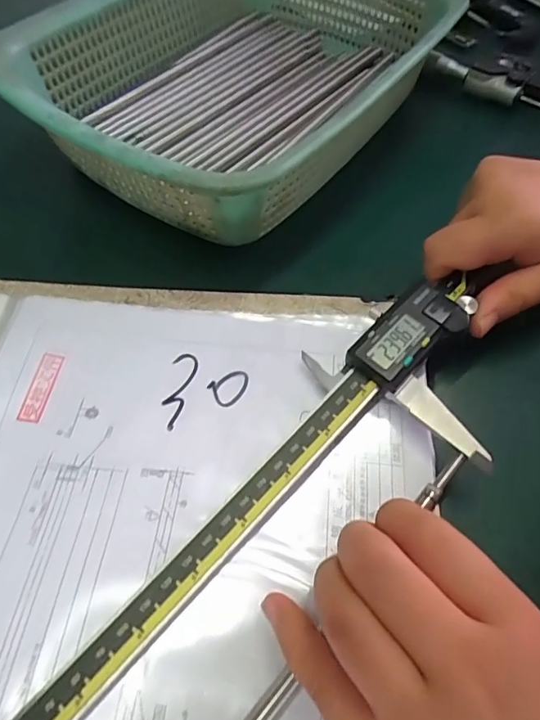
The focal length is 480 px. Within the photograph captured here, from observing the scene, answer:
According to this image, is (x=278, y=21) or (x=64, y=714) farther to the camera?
(x=278, y=21)

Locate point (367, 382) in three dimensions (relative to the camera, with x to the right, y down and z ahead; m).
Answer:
(0.046, 0.010, 0.222)

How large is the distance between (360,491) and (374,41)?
14.55 inches

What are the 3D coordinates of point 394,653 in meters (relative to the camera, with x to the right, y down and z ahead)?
(0.036, 0.083, 0.139)

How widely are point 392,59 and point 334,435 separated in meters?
0.329

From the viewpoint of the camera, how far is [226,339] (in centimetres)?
24.7

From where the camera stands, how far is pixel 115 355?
9.59 inches

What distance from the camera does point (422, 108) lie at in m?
0.381

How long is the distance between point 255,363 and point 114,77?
26.6 centimetres

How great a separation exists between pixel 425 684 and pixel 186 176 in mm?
214

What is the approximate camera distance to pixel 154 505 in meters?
0.208

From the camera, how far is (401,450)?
22.0 centimetres

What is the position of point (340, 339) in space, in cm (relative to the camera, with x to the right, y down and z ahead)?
(3.7, -1.1, 24.4)

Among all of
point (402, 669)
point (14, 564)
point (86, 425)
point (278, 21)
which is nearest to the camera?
point (402, 669)

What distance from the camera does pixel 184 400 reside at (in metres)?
0.233

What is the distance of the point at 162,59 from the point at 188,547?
367mm

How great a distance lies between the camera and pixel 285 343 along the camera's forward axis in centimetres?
24.7

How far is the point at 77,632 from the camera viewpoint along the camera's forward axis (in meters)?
0.184

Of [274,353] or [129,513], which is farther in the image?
[274,353]

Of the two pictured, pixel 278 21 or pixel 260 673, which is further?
pixel 278 21

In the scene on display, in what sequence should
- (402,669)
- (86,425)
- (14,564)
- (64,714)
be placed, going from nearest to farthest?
(402,669) → (64,714) → (14,564) → (86,425)

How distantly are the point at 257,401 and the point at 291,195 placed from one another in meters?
0.131

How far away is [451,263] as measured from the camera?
0.236m
